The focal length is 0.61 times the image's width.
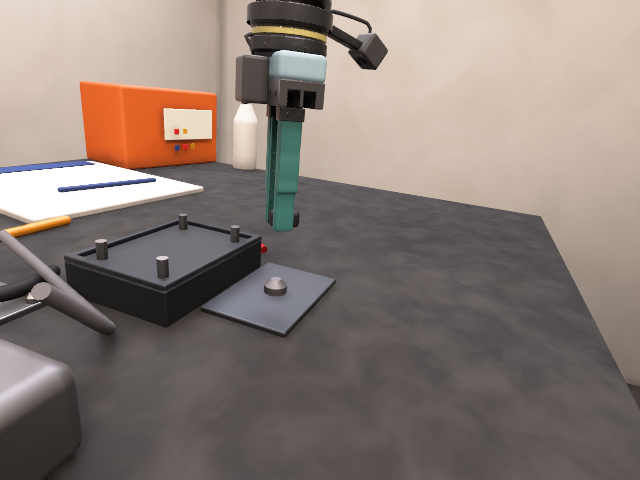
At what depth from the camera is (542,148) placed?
162.3 cm

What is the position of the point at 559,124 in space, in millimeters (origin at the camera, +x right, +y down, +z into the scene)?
(952, -459, 1578)

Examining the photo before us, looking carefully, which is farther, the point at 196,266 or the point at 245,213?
the point at 245,213

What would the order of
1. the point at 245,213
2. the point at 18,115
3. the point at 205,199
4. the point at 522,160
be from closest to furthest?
1. the point at 245,213
2. the point at 205,199
3. the point at 18,115
4. the point at 522,160

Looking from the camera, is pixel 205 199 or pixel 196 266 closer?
pixel 196 266

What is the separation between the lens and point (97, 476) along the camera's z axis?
8.26 inches

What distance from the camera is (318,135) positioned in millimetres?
1971

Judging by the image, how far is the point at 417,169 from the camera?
1834 mm

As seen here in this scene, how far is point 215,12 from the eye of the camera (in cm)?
195.4

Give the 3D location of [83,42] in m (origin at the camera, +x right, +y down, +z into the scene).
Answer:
(-0.819, -0.684, 1.375)

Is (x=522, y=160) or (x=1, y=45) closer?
(x=1, y=45)

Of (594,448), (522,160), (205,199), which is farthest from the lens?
(522,160)

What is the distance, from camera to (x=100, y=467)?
8.45 inches

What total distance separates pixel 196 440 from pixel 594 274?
1.90 m

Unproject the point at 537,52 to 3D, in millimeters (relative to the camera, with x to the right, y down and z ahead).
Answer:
(844, -728, 1541)

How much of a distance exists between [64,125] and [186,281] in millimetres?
1345

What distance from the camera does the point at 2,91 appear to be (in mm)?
1179

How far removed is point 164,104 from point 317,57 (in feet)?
2.59

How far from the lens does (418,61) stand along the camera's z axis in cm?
170.9

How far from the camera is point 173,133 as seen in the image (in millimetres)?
998

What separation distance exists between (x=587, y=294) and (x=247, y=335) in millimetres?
1832

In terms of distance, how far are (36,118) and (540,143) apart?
184.8cm

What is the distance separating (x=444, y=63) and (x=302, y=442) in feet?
5.76
